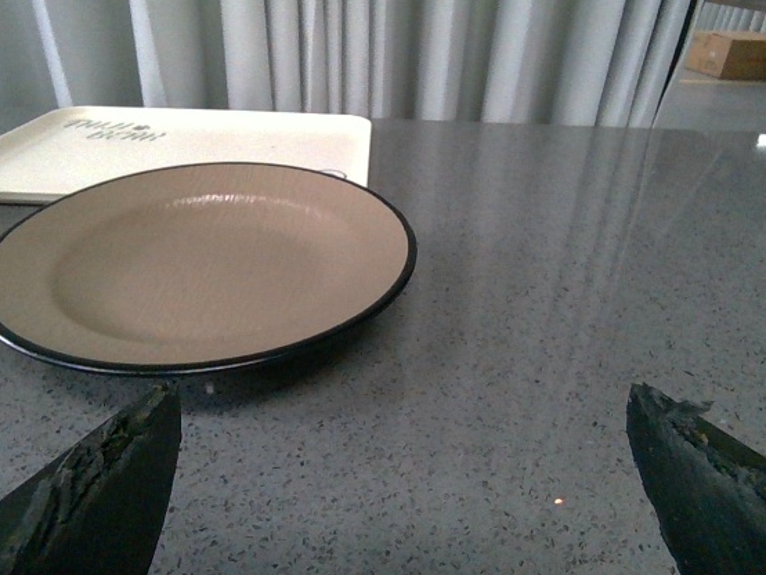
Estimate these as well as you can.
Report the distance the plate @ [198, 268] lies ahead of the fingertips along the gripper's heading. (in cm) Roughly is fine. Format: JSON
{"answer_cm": 22}
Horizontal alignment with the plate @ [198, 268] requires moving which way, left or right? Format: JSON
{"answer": "left"}
